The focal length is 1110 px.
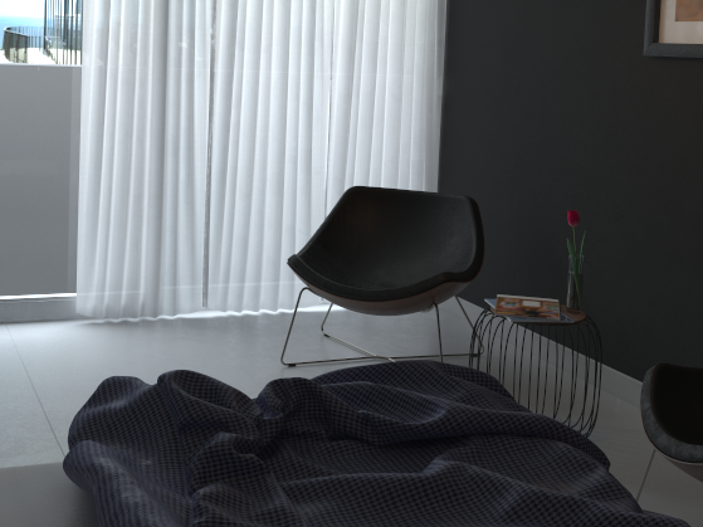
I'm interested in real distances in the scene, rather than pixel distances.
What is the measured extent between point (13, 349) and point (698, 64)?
2954 mm

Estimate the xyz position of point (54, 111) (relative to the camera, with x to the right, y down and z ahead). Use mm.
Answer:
(-1367, -697, 5029)

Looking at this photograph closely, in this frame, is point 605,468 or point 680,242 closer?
point 605,468

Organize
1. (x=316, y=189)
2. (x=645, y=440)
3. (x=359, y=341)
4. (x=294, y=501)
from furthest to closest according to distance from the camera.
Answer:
(x=316, y=189)
(x=359, y=341)
(x=645, y=440)
(x=294, y=501)

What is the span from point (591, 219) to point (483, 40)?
1181 mm

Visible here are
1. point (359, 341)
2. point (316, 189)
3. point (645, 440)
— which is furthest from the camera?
point (316, 189)

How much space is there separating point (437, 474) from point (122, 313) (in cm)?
345

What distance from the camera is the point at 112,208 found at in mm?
5137

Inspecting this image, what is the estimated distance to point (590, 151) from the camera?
455cm

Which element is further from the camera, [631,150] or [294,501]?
[631,150]

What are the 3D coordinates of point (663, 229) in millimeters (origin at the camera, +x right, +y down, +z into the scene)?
(1154, -129, 4169)

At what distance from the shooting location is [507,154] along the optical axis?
513cm

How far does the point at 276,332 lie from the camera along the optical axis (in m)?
5.16

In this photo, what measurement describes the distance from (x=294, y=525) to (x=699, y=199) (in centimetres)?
254

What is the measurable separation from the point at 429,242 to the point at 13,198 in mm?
1905

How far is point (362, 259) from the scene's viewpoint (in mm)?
4953

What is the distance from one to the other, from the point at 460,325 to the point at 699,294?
64.4 inches

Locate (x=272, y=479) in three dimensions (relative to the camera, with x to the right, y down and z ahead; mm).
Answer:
(-142, 381, 2030)

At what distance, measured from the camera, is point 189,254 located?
5272 mm

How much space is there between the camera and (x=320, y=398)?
2267 mm

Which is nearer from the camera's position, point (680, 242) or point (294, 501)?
point (294, 501)

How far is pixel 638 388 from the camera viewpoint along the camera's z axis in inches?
171

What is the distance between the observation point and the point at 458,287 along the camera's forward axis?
14.6 ft
